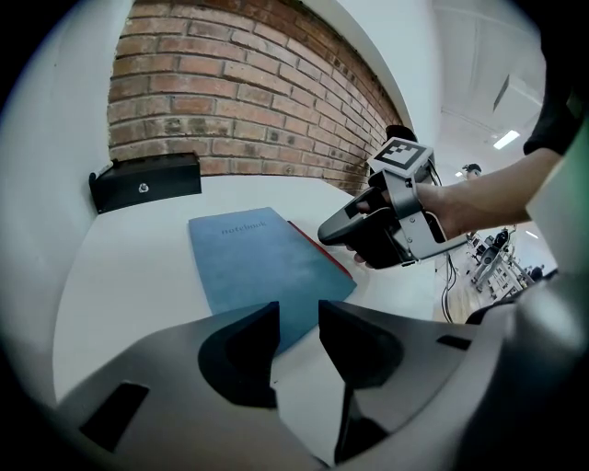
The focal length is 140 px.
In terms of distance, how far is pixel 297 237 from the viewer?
211 millimetres

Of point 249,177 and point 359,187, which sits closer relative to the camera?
point 249,177

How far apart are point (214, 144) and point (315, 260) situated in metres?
0.432

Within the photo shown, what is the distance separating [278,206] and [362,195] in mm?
195

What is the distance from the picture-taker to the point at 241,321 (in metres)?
0.063

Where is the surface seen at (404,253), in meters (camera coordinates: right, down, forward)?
(0.134, 0.025, 0.149)

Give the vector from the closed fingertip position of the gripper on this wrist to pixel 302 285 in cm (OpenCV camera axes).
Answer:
(-0.3, 0.3, 3.5)

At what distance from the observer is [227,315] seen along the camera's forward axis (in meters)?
0.067

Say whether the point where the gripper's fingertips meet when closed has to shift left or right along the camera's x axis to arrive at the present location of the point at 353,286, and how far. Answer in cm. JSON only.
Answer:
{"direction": "right", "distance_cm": 6.1}

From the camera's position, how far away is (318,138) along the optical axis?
0.558m

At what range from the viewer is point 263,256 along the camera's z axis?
166mm

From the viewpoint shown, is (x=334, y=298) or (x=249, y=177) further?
(x=249, y=177)

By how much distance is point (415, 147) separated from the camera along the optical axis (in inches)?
4.84

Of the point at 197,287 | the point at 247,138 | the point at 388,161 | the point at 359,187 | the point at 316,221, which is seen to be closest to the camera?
the point at 197,287

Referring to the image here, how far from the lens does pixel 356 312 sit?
0.070 metres

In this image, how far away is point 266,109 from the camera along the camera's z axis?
1.177 ft

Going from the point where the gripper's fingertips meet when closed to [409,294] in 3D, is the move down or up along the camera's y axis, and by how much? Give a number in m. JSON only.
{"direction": "down", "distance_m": 0.055}

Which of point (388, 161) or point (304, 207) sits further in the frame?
point (304, 207)

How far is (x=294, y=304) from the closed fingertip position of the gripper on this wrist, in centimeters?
2.4

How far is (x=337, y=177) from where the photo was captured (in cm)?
81.1

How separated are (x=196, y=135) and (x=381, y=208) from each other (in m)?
0.470

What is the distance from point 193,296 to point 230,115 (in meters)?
0.464

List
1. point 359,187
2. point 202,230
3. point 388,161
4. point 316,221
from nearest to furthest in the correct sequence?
point 388,161
point 202,230
point 316,221
point 359,187

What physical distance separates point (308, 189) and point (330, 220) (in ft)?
1.040

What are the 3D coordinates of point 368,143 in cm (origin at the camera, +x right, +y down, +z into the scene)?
(50.1, -63.2, 82.1)

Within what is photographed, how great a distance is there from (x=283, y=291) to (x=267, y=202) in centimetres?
22.8

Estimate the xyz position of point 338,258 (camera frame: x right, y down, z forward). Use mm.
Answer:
(65, 41, 216)
